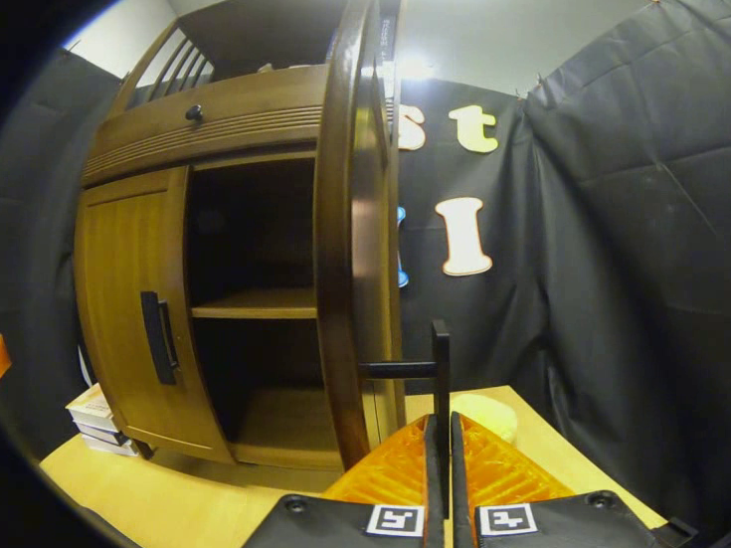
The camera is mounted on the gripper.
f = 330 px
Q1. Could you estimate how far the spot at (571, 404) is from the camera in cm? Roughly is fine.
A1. 80

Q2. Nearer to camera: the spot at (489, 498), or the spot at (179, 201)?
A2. spot at (489, 498)

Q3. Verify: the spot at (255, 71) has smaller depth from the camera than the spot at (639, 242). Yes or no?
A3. No.

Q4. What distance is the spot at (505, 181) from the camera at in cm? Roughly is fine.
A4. 115

